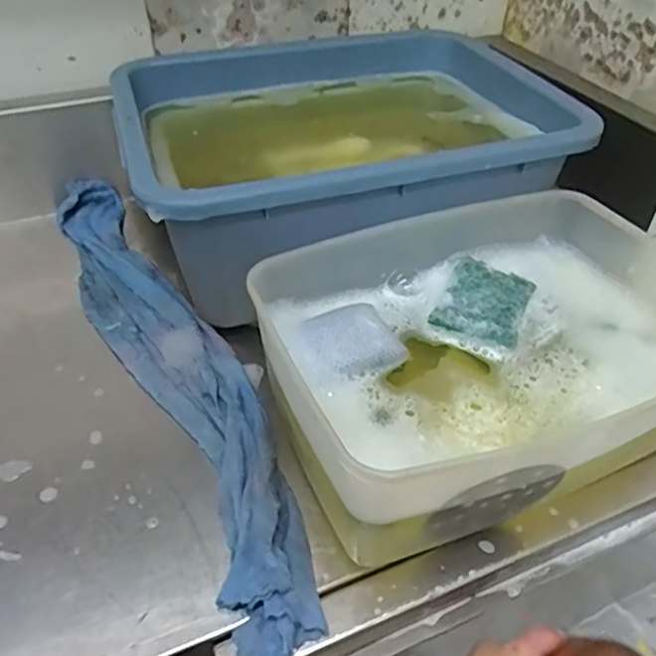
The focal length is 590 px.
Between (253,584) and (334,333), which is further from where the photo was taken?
(334,333)

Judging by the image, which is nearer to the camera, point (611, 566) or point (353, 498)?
point (353, 498)

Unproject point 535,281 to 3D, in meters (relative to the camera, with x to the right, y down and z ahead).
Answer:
(0.211, -0.047, 0.599)

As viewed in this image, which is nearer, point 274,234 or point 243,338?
point 274,234

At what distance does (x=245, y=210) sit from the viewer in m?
0.529

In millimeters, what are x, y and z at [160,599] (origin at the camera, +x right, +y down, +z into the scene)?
(-129, 210, 454)

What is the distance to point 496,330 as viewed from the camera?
1.722 feet

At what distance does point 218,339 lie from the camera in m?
0.653

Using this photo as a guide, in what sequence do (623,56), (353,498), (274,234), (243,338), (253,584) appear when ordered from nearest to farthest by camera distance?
(353,498) → (253,584) → (274,234) → (243,338) → (623,56)

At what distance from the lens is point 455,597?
47.7 centimetres

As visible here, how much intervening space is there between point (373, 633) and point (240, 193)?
0.376 m

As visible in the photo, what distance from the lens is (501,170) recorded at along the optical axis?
1.990ft

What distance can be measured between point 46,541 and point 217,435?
0.534 ft

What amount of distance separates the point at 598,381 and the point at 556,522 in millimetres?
126

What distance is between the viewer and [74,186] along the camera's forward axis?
0.829m

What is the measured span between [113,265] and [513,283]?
486 mm

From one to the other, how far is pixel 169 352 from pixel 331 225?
8.67 inches

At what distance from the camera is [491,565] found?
0.479 m

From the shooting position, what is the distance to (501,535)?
1.633 ft

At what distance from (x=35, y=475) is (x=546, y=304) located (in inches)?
19.86

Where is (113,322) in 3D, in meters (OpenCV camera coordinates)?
(-0.245, -0.006, 0.675)

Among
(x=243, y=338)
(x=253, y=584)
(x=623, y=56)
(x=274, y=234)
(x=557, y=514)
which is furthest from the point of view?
(x=623, y=56)

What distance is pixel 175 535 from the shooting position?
496mm
